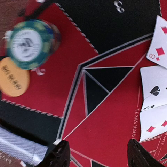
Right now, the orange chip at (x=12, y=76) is 12.3cm from the gripper tips.
